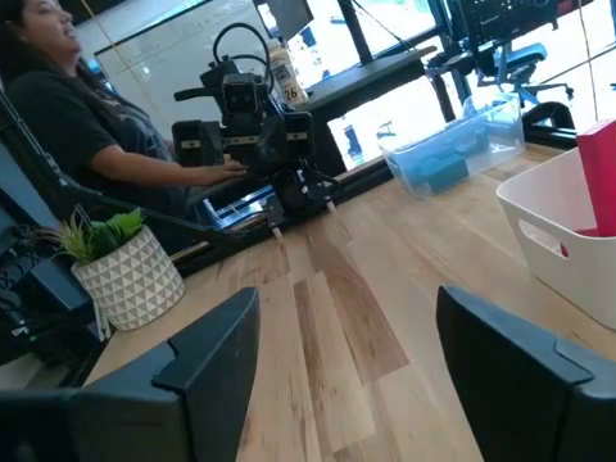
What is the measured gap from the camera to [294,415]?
342 mm

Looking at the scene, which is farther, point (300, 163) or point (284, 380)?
point (300, 163)

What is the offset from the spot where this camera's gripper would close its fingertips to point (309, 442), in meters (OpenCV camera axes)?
(-0.010, 0.139, 0.202)

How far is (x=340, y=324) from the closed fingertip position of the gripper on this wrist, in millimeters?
330

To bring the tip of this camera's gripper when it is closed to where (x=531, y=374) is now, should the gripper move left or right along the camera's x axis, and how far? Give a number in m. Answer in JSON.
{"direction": "right", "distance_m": 0.025}

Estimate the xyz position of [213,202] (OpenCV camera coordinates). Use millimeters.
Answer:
(-257, -79, 1141)

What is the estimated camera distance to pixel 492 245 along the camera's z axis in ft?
1.42

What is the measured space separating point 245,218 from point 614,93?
11.525ft

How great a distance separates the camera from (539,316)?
1.054 ft

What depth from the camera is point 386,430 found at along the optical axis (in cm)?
29.0

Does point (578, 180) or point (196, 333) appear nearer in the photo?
point (196, 333)

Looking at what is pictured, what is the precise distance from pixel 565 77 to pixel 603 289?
13.051 feet

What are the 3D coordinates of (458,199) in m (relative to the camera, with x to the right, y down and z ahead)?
(0.206, -0.043, 0.566)

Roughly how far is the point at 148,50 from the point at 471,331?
3.40 metres

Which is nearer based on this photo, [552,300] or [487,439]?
[487,439]

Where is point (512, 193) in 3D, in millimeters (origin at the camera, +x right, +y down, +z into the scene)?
(179, -33, 361)

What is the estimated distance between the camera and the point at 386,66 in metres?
1.15

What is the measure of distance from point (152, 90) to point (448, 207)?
9.919 feet

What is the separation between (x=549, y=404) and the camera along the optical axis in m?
0.06

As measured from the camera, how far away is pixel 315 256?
1.994ft

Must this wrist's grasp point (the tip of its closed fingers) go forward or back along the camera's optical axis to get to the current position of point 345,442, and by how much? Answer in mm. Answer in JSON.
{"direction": "forward", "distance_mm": 188}

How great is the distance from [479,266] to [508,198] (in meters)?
0.08

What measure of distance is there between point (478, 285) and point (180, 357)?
367 mm

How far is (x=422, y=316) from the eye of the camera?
1.253 feet

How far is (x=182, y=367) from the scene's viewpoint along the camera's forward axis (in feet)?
0.21

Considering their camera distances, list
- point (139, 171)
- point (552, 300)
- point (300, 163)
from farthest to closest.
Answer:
point (139, 171) → point (300, 163) → point (552, 300)

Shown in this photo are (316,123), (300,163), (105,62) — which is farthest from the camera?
(105,62)
